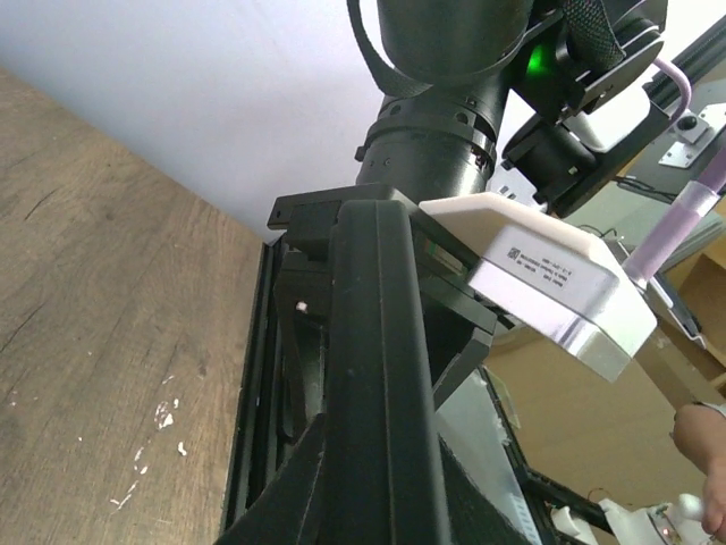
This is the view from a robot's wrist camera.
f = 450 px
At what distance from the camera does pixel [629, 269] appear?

Estimated at 14.7 cm.

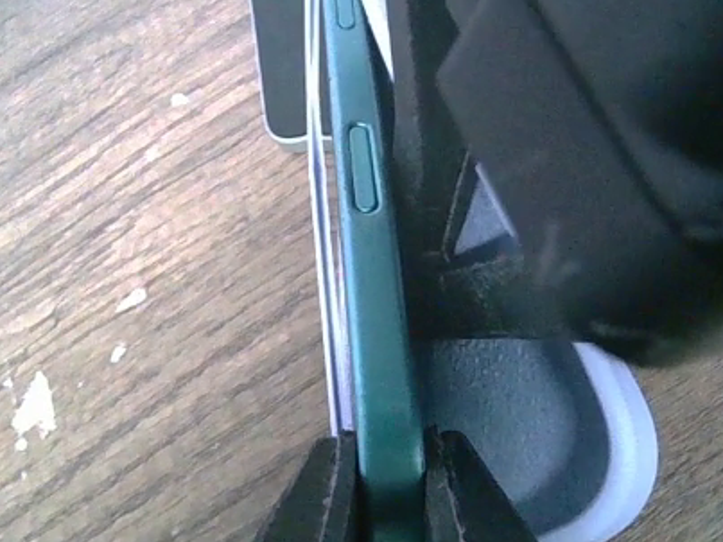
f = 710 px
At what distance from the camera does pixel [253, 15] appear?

Estimated at 24.4 cm.

